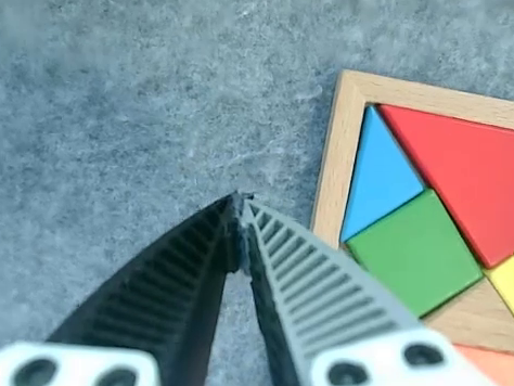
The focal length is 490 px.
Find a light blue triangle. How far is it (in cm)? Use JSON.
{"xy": [380, 177], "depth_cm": 16.9}
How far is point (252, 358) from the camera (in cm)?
17.4
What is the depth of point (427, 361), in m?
0.076
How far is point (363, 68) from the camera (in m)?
0.179
